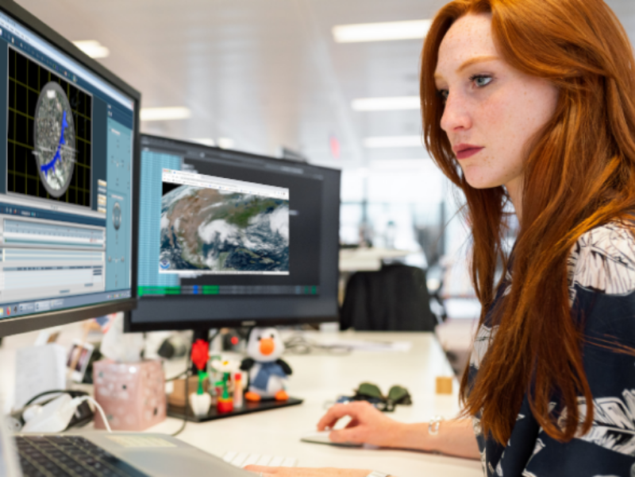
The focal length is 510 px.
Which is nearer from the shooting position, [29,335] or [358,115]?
[29,335]

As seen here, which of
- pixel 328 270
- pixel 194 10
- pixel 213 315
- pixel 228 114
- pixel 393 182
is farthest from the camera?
pixel 393 182

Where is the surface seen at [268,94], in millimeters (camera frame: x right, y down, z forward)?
(-491, -1448, 5145)

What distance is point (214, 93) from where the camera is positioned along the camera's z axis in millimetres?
5109

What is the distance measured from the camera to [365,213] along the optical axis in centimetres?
1103

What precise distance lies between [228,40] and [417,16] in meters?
1.39

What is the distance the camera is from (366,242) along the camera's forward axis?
2875 millimetres

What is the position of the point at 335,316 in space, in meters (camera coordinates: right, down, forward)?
(0.04, 0.19, 1.24)

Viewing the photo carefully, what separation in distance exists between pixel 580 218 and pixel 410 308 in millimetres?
1586

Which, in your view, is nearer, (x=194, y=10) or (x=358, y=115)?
(x=194, y=10)

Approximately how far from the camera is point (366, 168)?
31.8 feet

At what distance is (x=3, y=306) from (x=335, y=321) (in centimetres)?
78

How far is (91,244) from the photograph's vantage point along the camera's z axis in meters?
0.77

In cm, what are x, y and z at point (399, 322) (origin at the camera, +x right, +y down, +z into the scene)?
(34, 35, 214)

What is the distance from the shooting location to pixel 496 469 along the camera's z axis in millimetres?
555

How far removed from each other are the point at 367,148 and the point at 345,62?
144 inches

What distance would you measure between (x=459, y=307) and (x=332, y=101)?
17.0ft

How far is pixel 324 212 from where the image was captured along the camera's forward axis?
122 cm

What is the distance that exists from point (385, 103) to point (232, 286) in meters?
4.77

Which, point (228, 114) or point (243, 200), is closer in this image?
point (243, 200)

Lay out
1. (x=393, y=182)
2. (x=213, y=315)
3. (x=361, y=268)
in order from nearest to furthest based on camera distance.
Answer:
(x=213, y=315) < (x=361, y=268) < (x=393, y=182)

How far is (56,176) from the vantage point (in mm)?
680

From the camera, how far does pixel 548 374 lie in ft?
1.65
